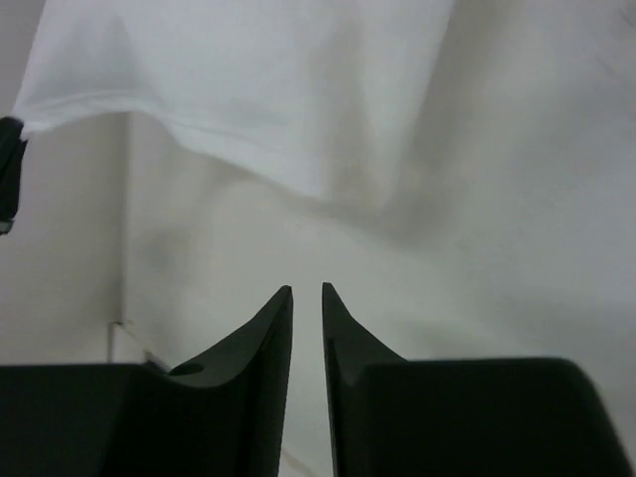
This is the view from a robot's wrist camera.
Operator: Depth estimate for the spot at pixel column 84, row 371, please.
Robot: Approximately 34 millimeters
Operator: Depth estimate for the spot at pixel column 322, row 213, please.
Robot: Approximately 316 millimeters
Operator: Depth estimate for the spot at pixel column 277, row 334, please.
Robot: Approximately 99 millimeters
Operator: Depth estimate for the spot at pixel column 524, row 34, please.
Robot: Approximately 200 millimeters
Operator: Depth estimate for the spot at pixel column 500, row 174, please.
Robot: Approximately 206 millimeters
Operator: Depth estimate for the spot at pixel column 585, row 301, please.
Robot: Approximately 172 millimeters
